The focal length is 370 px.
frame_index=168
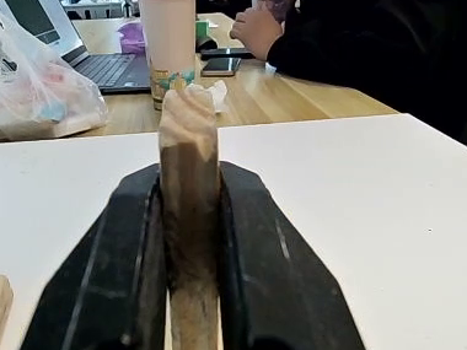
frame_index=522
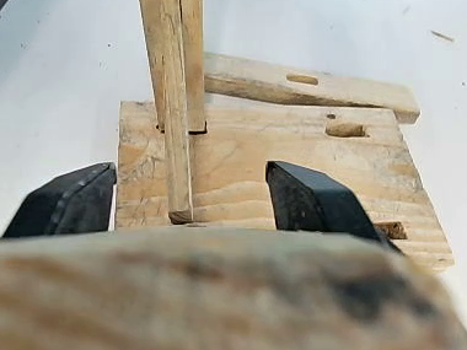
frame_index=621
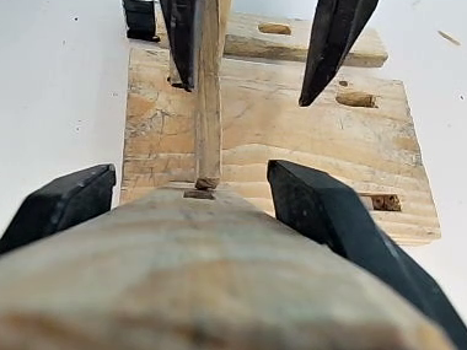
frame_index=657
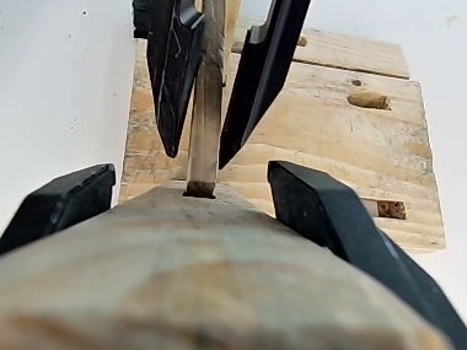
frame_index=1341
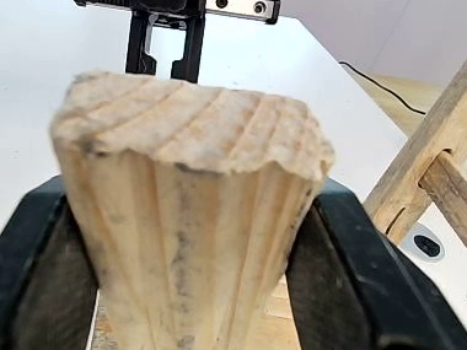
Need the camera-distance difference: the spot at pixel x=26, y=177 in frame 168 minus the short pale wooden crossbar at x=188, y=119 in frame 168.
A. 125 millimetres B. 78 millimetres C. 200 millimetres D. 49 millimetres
C

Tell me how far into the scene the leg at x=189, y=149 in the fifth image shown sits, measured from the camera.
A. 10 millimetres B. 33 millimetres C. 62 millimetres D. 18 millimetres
C

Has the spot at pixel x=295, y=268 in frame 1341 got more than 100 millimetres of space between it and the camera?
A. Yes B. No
B

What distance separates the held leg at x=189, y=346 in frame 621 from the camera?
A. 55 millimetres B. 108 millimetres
A

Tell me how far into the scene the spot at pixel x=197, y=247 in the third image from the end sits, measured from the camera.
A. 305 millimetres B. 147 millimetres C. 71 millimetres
C

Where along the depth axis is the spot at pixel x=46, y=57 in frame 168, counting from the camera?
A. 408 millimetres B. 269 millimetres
A

